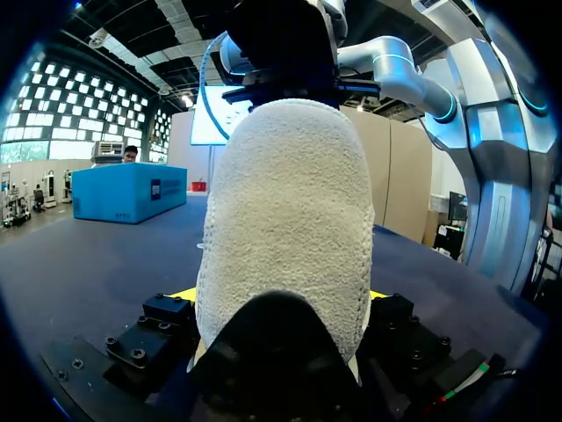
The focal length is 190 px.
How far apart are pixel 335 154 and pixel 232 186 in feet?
0.130

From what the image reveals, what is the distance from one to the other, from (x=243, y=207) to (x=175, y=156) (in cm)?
259.3

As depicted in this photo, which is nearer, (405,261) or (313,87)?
(313,87)

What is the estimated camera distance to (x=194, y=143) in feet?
5.069

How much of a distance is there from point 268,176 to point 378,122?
266.2 centimetres

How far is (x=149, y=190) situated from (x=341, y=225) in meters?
0.487

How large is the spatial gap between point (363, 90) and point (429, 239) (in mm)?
3109

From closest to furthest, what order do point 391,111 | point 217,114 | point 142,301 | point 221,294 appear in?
point 221,294
point 142,301
point 217,114
point 391,111

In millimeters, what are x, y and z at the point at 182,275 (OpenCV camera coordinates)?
(-107, 66, 177)

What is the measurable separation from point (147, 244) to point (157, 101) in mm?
6948

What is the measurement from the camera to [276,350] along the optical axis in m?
0.042

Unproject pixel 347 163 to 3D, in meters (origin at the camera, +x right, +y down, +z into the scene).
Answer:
(0.026, -0.020, 0.065)

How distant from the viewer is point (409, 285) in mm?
171

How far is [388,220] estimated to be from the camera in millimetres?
2288

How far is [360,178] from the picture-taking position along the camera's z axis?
0.066 meters

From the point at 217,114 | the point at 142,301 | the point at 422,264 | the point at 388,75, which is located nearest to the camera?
the point at 142,301

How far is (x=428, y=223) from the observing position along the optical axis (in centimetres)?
225.0

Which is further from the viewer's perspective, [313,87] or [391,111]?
[391,111]

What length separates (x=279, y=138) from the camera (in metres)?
0.065

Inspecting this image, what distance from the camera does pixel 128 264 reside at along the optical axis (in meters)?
0.171

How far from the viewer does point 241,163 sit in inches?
2.58

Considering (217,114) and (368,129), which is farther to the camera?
(368,129)

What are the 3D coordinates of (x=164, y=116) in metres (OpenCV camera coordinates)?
(-3.935, -3.387, 4.811)
